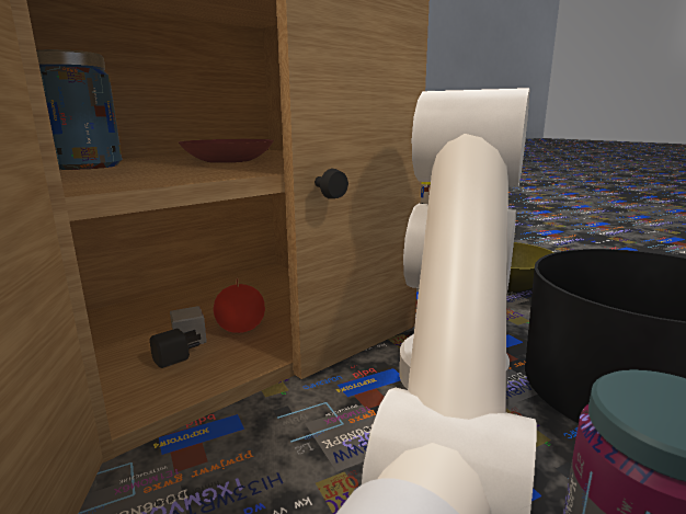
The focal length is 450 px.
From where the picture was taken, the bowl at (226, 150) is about 50cm away.
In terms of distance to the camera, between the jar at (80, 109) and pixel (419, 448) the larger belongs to the jar at (80, 109).
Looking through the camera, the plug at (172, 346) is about 46cm away.
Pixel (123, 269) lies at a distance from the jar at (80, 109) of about 24cm.
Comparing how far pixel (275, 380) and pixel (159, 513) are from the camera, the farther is pixel (275, 380).
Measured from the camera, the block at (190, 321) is 50cm away.
